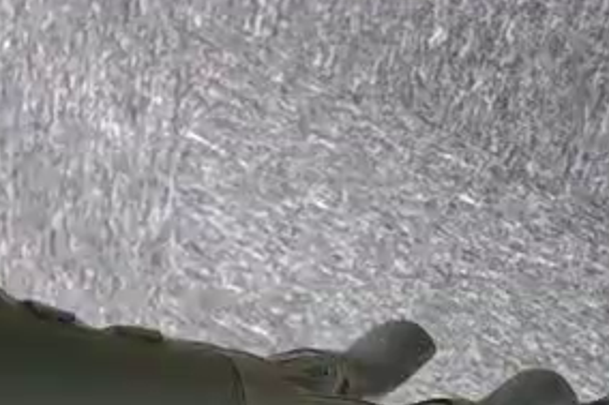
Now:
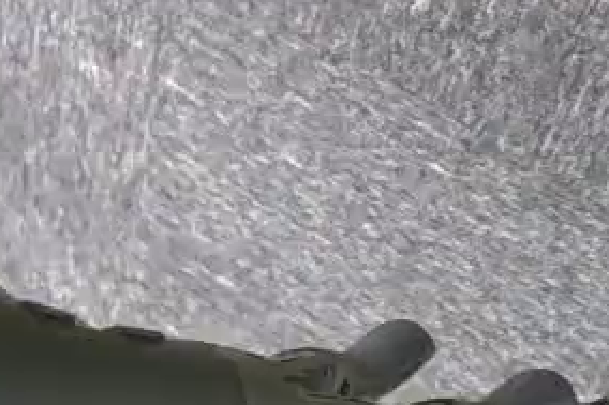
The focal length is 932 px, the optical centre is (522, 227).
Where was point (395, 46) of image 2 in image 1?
[416, 79]
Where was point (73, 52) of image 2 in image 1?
[94, 113]
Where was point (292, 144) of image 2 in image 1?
[319, 187]
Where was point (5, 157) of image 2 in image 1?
[31, 223]
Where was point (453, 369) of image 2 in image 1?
hidden
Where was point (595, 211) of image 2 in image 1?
out of view
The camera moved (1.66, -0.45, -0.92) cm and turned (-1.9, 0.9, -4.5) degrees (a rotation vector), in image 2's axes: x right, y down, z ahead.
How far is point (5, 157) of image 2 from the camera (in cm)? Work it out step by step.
In image 1: (31, 223)
Lens distortion: small
With the camera's turn undone = (31, 223) rotated by (1.9, -0.9, 4.5) degrees = (15, 152)
Parallax in x = 15 − 5 = 10 px
Pixels from centre = 15 − 522 = -507 px
Depth = (focal length × move right − pixels from centre × move ahead) ÷ parallax = (932 × 1.66 − (-507) × (-0.92)) ÷ 10 = (1547.12 − 466.44) ÷ 10 = 1080.68 ÷ 10 = 108.1 cm
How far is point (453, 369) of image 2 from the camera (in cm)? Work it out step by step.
In image 1: hidden, so can't triangulate
Estimated depth ≈ 92.6 cm
